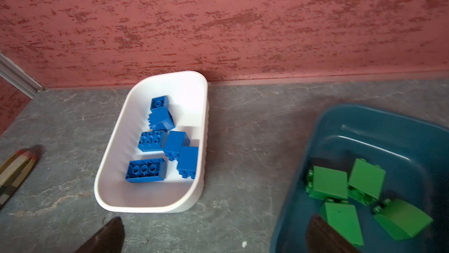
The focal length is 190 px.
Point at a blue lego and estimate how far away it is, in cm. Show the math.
Location: (146, 171)
Endpoints: (127, 172), (166, 168)
Size in the image = sqrt((166 - 127)^2 + (172 - 168)^2) = 39 px
Physical size ≈ 7.1 cm
Depth = focal length * physical size / size in the image = 190 * 7.1 / 39 = 34.6 cm
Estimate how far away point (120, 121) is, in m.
0.340
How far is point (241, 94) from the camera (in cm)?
39.9
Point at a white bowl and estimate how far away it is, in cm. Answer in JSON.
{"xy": [171, 195], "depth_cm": 30.6}
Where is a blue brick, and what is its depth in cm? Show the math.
Location: (177, 141)
Endpoints: (165, 154), (184, 132)
Size in the image = sqrt((184 - 165)^2 + (154 - 132)^2) = 29 px
Physical size ≈ 4.8 cm
Depth = focal length * physical size / size in the image = 190 * 4.8 / 29 = 31.4 cm
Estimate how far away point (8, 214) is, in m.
0.361
